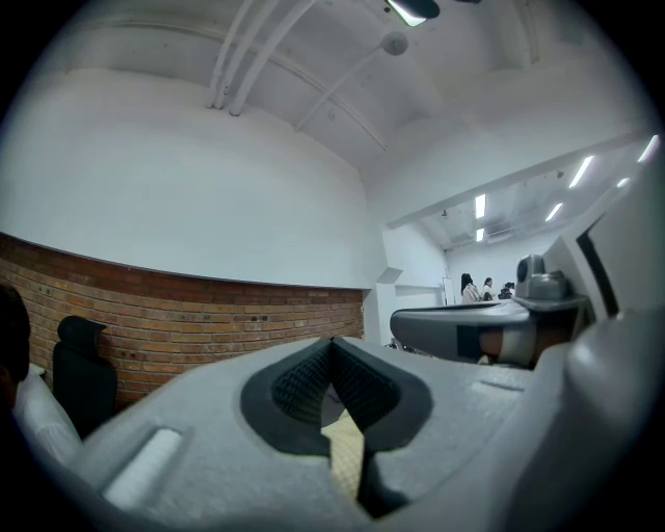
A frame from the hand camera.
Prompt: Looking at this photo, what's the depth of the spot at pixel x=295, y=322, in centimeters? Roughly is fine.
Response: Roughly 113 centimeters.

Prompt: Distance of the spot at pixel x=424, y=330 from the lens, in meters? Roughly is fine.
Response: Around 0.09 meters.

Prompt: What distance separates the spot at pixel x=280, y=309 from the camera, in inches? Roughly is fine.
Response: I'd say 42 inches.

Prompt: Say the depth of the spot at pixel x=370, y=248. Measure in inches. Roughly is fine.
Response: Roughly 68 inches from the viewpoint.

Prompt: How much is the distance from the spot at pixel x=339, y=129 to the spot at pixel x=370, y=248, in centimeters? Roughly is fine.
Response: Around 144 centimeters, point to point.

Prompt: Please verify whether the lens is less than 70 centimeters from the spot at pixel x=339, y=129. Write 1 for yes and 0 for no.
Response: 0

